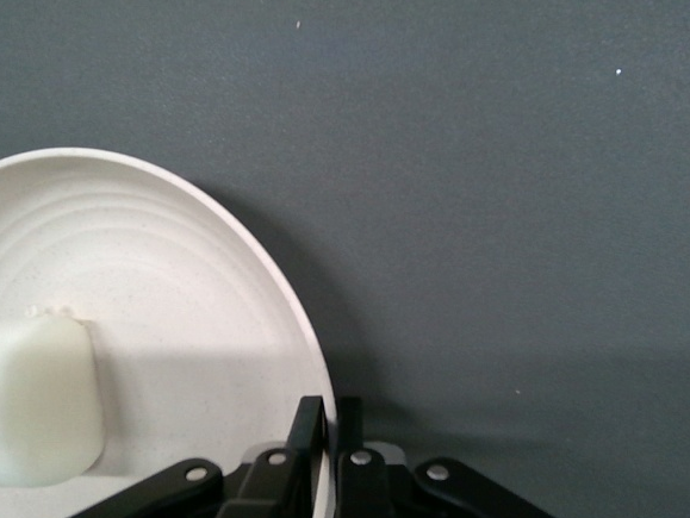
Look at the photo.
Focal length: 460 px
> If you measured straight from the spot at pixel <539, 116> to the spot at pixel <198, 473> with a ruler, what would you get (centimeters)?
14.6 cm.
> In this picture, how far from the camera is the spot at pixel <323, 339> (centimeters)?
17.0 cm.
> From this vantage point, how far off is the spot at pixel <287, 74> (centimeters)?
16.8 cm.
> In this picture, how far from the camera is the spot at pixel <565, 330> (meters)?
0.152 m.
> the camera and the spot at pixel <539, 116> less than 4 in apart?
No.
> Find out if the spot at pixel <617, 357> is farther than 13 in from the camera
No.
